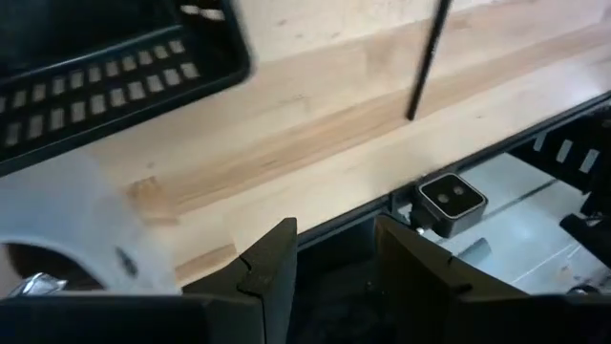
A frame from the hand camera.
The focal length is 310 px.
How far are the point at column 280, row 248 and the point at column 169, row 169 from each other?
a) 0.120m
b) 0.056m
a)

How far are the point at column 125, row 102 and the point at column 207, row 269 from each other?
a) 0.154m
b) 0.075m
a)

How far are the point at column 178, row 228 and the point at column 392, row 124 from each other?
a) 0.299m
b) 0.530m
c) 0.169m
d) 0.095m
c)

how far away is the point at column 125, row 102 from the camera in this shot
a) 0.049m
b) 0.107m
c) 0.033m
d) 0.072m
b)

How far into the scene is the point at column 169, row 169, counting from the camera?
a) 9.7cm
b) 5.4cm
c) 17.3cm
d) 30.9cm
c)

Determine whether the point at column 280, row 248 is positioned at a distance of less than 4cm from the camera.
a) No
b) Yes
a)

